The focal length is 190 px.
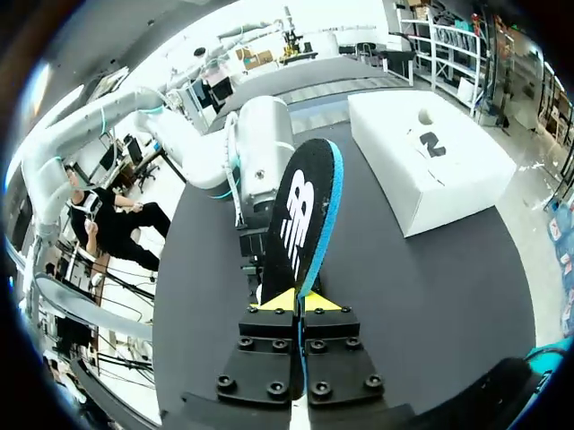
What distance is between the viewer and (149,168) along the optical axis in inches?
125.29

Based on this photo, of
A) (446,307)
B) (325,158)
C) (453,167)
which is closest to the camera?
(325,158)

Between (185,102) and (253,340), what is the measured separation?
2.082 metres

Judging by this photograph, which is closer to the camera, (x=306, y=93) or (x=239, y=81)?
(x=306, y=93)

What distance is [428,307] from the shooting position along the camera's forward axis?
0.250 metres

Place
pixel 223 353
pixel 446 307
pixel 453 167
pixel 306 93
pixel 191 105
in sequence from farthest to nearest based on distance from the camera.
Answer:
pixel 191 105
pixel 306 93
pixel 453 167
pixel 223 353
pixel 446 307

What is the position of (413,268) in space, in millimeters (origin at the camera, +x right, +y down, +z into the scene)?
(209, 89, 298)

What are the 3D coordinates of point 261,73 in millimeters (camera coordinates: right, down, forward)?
(-810, -3057, 2964)

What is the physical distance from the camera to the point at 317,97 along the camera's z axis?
0.836 m

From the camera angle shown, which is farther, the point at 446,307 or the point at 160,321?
the point at 160,321

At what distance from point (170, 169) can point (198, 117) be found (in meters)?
1.843

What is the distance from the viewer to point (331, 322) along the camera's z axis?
0.247 ft

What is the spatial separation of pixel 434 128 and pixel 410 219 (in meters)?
0.294

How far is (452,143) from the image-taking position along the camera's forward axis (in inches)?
12.64

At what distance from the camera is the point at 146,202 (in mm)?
2502

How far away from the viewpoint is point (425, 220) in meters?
0.285

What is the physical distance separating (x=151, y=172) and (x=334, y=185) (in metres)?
4.619

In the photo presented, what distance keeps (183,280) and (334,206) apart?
0.499m

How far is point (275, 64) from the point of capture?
2.886 m

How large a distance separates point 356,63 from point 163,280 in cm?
201.5

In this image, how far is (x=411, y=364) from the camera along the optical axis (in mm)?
204

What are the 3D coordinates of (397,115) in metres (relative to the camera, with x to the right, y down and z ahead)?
(0.307, -0.332, 0.469)

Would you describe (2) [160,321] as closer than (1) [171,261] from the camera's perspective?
Yes
